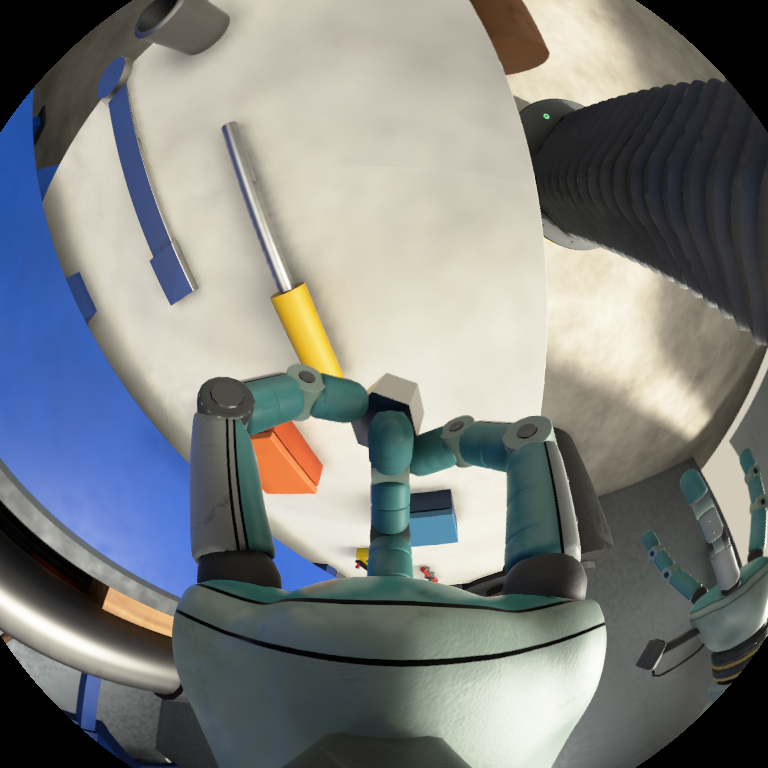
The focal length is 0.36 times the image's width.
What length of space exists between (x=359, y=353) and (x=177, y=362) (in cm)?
33.4

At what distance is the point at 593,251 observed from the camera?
34.95 inches

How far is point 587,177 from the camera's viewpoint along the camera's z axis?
331 mm

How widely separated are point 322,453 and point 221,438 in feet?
1.516

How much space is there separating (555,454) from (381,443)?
0.060 m

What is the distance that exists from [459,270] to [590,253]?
113.3 cm

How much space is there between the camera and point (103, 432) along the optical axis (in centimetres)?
29.9

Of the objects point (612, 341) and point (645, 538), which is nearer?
point (645, 538)

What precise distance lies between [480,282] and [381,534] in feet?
0.921

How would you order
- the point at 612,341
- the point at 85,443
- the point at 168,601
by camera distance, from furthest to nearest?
the point at 612,341 > the point at 168,601 > the point at 85,443

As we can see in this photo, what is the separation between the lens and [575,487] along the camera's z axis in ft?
3.825

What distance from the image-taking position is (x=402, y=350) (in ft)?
1.164

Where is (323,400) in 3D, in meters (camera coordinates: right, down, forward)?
(-0.023, 0.006, 0.102)

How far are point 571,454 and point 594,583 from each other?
156.1cm

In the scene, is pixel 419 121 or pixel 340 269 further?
pixel 340 269

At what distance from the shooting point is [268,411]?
3.22 inches

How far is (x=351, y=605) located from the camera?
0.89 inches

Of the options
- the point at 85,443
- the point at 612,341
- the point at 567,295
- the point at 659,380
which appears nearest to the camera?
the point at 85,443

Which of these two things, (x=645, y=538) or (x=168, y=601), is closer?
(x=645, y=538)

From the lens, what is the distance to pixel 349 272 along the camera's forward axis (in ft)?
0.972

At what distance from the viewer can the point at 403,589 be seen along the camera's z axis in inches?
1.01

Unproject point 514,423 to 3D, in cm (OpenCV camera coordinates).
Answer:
(4.5, 1.4, 8.8)

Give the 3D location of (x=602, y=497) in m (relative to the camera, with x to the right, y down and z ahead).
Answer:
(2.302, 1.196, 2.103)
